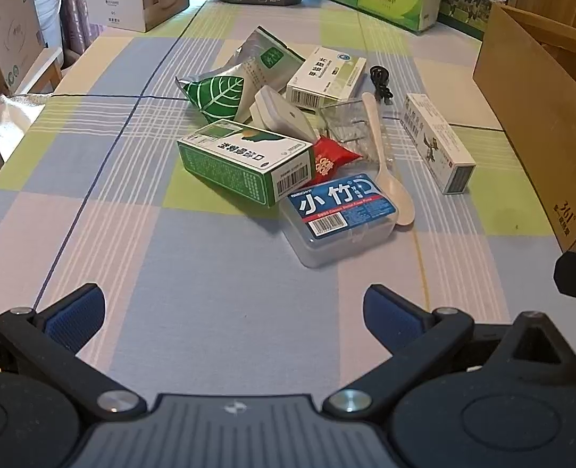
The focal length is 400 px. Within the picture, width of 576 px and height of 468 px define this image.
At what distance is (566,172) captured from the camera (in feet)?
1.08

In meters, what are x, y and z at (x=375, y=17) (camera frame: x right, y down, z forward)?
(0.174, -0.395, 0.651)

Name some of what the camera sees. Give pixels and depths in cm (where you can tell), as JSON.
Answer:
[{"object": "small black cable", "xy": [381, 79]}, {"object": "clear plastic case", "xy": [341, 223]}, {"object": "checked tablecloth", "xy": [190, 268], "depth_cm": 29.4}, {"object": "green label", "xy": [269, 58], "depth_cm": 43.5}, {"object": "crumpled clear wrapper", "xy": [349, 124]}, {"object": "small red packet", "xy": [331, 159], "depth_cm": 33.8}]

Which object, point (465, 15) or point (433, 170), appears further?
point (465, 15)

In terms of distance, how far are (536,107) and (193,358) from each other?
1.412 feet

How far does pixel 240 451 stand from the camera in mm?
52

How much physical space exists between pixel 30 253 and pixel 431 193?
371 millimetres

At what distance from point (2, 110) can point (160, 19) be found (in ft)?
2.03

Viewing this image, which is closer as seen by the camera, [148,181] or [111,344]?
[111,344]

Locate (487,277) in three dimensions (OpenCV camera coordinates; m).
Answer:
(0.173, 0.041, 0.312)

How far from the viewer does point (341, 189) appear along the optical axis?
1.039 ft

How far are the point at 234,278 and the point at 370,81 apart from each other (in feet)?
1.14

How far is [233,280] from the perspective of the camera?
0.954ft

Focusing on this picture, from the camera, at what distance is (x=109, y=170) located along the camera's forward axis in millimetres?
352

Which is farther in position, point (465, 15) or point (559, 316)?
point (465, 15)

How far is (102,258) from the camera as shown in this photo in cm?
28.8

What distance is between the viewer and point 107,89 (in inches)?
17.35

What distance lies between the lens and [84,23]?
137.3 cm
